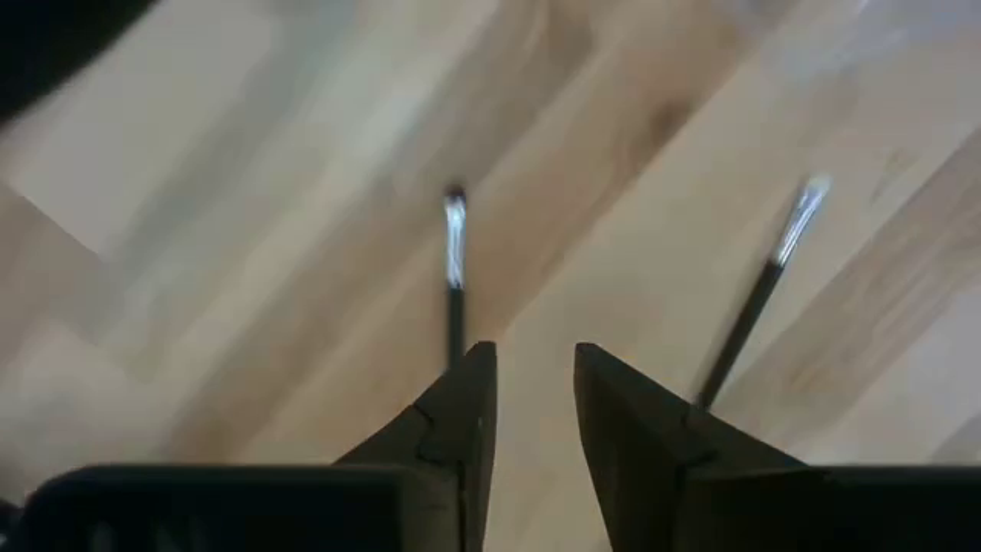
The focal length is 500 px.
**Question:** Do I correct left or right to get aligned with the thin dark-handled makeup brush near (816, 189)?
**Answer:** Right.

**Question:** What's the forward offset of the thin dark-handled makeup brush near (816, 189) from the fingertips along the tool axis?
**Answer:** About 9.6 centimetres.

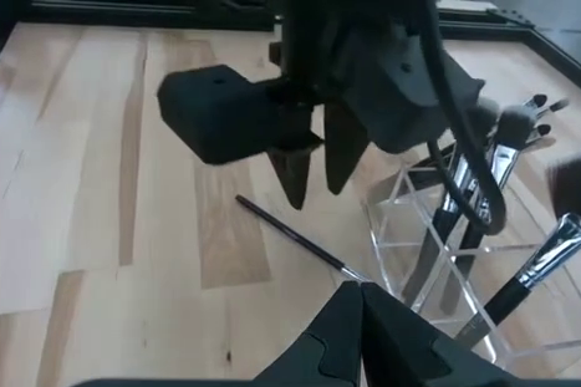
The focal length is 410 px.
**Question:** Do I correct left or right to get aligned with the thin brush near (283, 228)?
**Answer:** Left.

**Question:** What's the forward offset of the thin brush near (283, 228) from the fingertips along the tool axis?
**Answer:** About 18.7 centimetres.

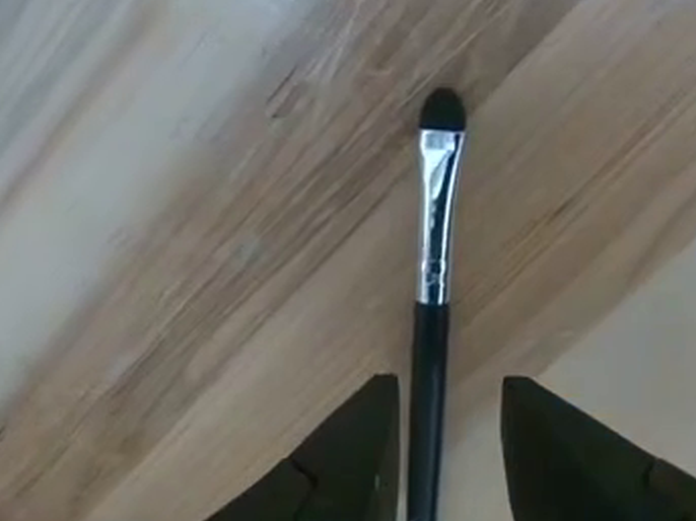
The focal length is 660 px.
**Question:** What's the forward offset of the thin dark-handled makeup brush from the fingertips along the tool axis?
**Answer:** About 1.8 centimetres.

